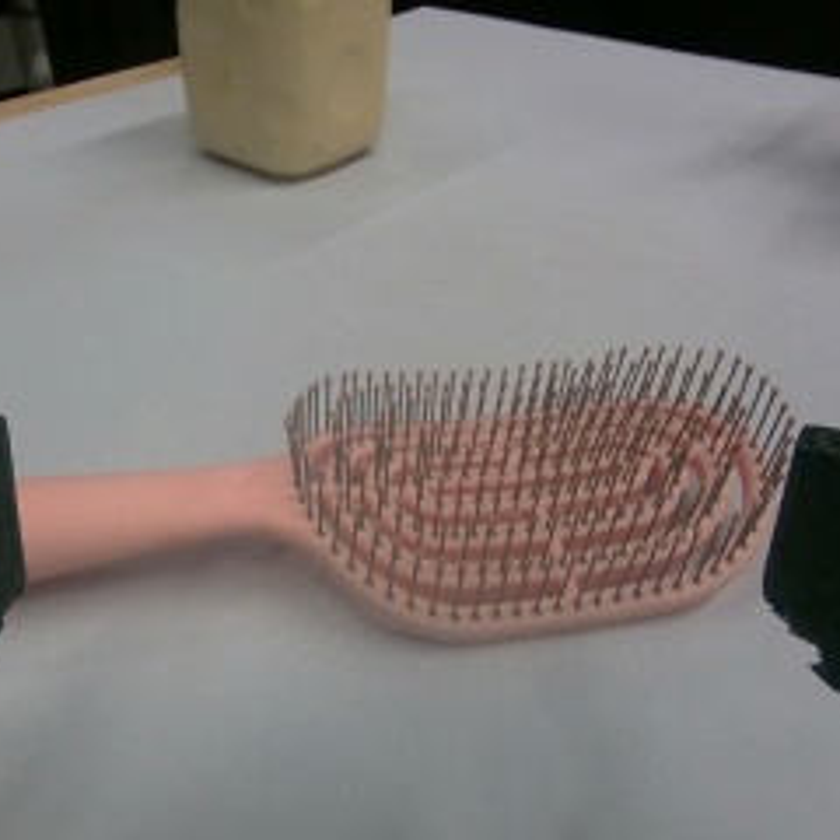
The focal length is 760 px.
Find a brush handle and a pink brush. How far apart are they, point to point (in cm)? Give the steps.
Brush handle: pixel (96, 519), depth ≈ 16.9 cm
Pink brush: pixel (530, 498), depth ≈ 18.9 cm
Difference in the image plane ≈ 10.2 cm
Depth difference = 18.9 − 16.9 = 2.0 cm
Straight-line distance = √(difference in the image plane² + depth difference²) = √(10.2² + 2.0²) = 10.4 cm
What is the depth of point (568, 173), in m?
0.39
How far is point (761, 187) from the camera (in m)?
0.37
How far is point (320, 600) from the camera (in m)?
0.18
